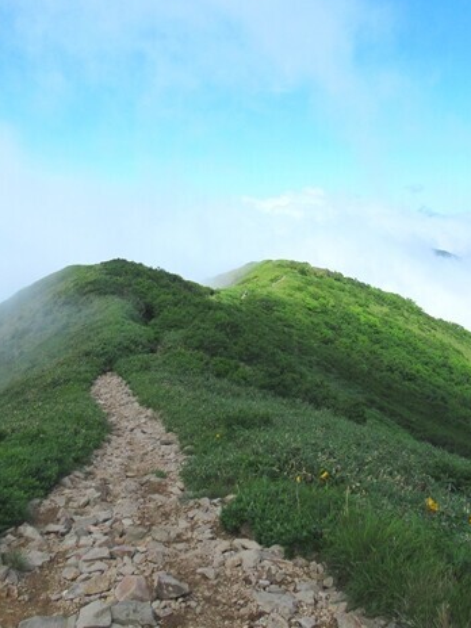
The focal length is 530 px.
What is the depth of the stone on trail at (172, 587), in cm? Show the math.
Edges: (153, 588), (190, 588)
True size: about 37.6 cm
Size in pixels = 190 - 153 = 37 px
Distance from the camera = focal length * true size / size in pixels = 530 * 37.6 / 37 = 538.6 cm
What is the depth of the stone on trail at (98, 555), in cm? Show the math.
Edges: (81, 558), (111, 555)
True size: about 36.3 cm
Size in pixels = sqrt((111 - 81)^2 + (558 - 555)^2) = 30 px
Distance from the camera = focal length * true size / size in pixels = 530 * 36.3 / 30 = 641.3 cm
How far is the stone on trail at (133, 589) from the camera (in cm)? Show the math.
Edges: (114, 590), (151, 590)
True size: about 37.6 cm
Size in pixels = 151 - 114 = 37 px
Distance from the camera = focal length * true size / size in pixels = 530 * 37.6 / 37 = 538.6 cm
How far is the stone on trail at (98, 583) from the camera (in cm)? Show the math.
Edges: (82, 588), (110, 583)
True size: about 30.7 cm
Size in pixels = sqrt((110 - 82)^2 + (588 - 583)^2) = 28 px
Distance from the camera = focal length * true size / size in pixels = 530 * 30.7 / 28 = 581.1 cm
